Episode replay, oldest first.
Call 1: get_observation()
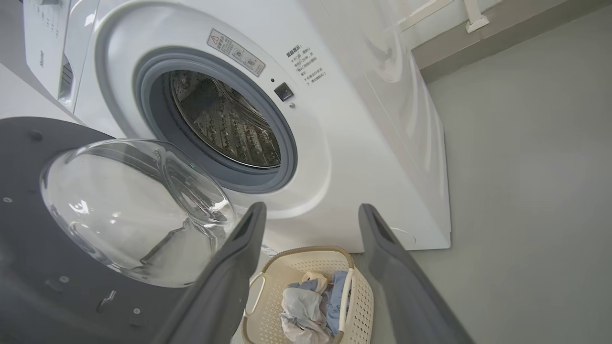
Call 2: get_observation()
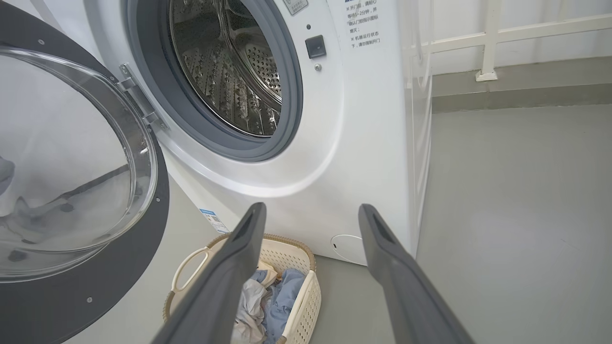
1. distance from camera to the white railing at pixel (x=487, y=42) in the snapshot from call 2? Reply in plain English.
The depth of the white railing at pixel (x=487, y=42) in the snapshot from call 2 is 29.4 inches.
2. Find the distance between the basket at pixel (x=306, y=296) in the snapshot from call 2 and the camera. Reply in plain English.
Along the camera's viewing axis, the basket at pixel (x=306, y=296) in the snapshot from call 2 is 14.0 inches out.
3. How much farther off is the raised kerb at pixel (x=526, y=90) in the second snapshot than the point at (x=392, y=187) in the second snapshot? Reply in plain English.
Depth-wise, the raised kerb at pixel (x=526, y=90) in the second snapshot exceeds the point at (x=392, y=187) in the second snapshot by 15.8 inches.
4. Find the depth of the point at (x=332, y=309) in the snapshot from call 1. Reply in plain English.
The camera's distance to the point at (x=332, y=309) in the snapshot from call 1 comes out to 17.8 inches.
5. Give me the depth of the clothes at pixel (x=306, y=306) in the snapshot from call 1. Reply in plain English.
The clothes at pixel (x=306, y=306) in the snapshot from call 1 is at a depth of 19.3 inches.
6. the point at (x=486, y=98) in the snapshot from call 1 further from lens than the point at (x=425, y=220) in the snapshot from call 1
yes
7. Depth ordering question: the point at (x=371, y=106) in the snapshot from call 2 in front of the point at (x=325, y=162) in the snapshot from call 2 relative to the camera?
yes
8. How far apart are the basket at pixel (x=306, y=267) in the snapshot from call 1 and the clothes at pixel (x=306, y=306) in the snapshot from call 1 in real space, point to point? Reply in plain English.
The vector from the basket at pixel (x=306, y=267) in the snapshot from call 1 to the clothes at pixel (x=306, y=306) in the snapshot from call 1 has a length of 4.2 inches.
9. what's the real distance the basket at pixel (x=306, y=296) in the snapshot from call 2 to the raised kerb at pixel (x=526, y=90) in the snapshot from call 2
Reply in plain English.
In the real scene, the basket at pixel (x=306, y=296) in the snapshot from call 2 and the raised kerb at pixel (x=526, y=90) in the snapshot from call 2 are separated by 35.6 inches, point to point.
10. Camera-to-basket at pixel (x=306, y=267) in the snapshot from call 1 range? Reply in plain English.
The estimated depth of the basket at pixel (x=306, y=267) in the snapshot from call 1 from the camera is 23.2 inches.
